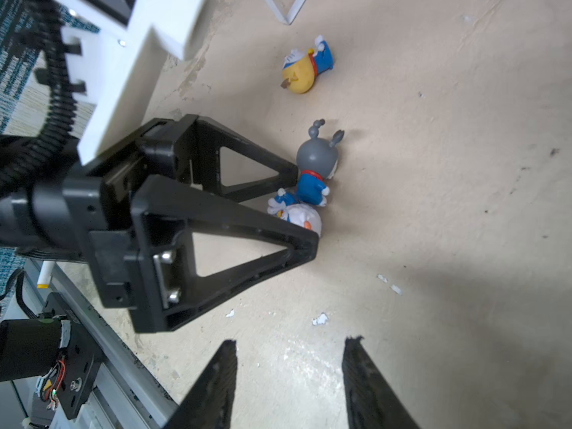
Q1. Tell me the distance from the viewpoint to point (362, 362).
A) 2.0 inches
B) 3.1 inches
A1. B

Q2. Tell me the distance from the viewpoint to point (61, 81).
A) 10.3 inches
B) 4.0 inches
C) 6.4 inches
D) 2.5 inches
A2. B

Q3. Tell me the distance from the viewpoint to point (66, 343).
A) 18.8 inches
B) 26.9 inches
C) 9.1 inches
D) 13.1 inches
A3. D

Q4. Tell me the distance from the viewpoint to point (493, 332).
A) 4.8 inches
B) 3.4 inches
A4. A

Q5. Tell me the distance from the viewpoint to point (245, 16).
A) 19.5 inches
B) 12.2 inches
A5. B

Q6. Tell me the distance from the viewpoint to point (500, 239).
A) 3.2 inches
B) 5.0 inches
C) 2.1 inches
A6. B

